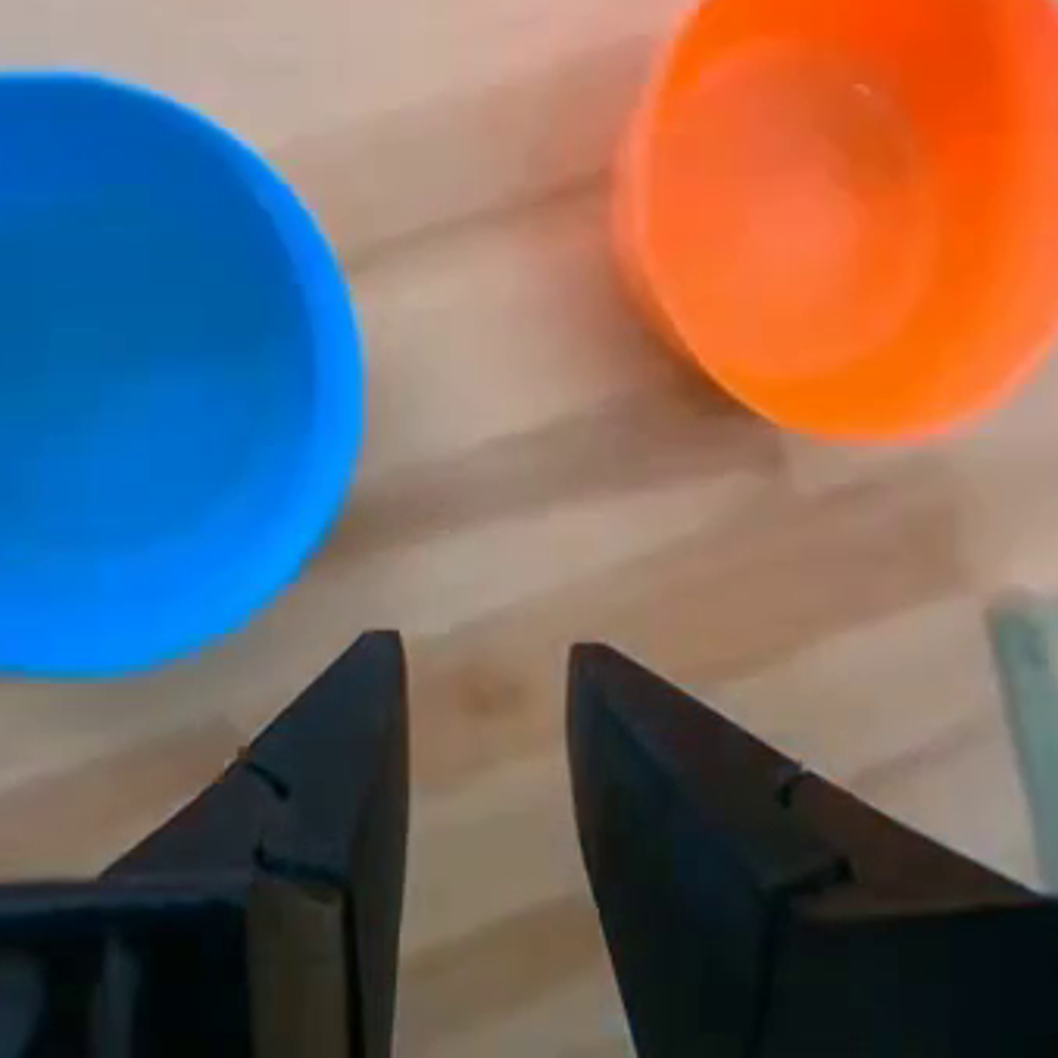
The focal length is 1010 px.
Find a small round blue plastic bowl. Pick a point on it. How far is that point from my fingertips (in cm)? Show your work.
Where the fingertips would meet: pixel (501, 682), depth ≈ 11.0 cm
Small round blue plastic bowl: pixel (48, 369), depth ≈ 24.1 cm
Forward = object depth - fingertip depth = 24.1 - 11.0 = 13.1 cm
Right of the fingertips ≈ -9.6 cm
Down from the fingertips ≈ -5.1 cm
Straight-line distance = sqrt(forward^2 + right^2 + down^2) = sqrt(13.1^2 + (-9.6)^2 + (-5.1)^2) = 17.0 cm
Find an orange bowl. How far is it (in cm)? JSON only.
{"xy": [859, 170], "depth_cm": 27.1}
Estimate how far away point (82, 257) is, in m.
0.24
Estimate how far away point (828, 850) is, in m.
0.06
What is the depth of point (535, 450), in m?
0.27
